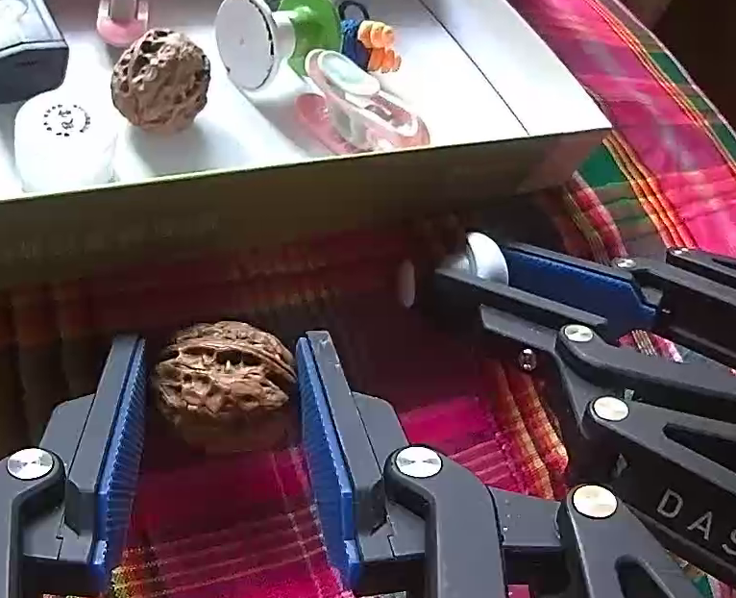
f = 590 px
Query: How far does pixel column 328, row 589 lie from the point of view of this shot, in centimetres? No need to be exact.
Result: 12cm
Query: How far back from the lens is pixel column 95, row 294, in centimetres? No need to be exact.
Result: 13cm
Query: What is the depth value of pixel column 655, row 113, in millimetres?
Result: 328mm
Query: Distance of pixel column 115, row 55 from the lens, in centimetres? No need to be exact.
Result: 17cm
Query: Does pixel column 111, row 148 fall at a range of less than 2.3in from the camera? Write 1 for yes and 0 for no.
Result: 0
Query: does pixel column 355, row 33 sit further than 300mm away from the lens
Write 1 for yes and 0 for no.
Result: 0
